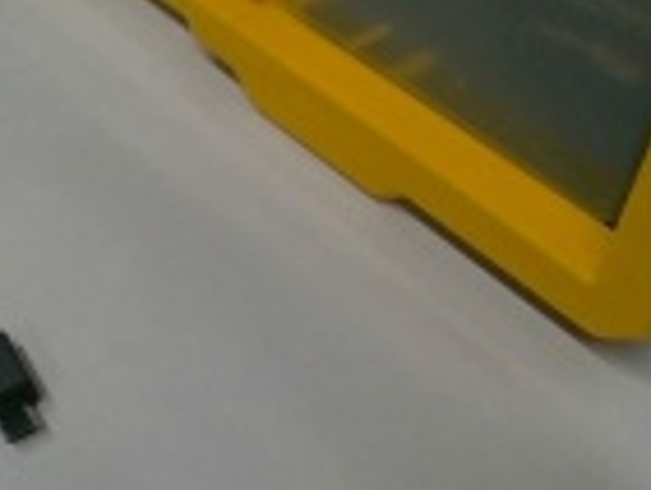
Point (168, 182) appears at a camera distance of 26.7 cm.
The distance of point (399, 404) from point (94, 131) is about 11.7 cm.
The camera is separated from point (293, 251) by 25.3 cm.
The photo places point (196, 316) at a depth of 23.9 cm.
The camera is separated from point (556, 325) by 24.3 cm.
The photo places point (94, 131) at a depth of 27.8 cm.
